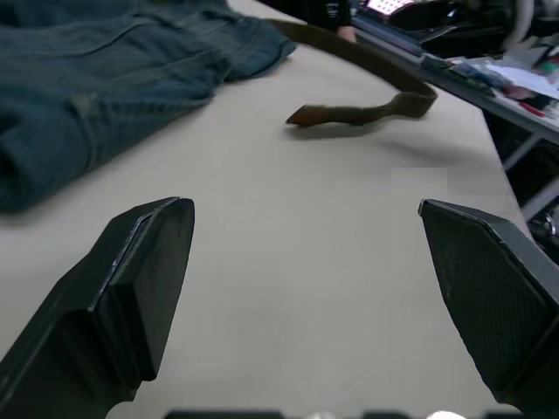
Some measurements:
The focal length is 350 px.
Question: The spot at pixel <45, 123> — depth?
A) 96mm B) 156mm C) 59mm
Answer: B

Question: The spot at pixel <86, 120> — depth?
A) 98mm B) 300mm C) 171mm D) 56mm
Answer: C

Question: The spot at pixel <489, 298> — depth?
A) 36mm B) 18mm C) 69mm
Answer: C

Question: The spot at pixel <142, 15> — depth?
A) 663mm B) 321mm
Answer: B

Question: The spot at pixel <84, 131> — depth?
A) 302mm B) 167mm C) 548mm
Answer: B

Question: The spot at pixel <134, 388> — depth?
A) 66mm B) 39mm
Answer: A

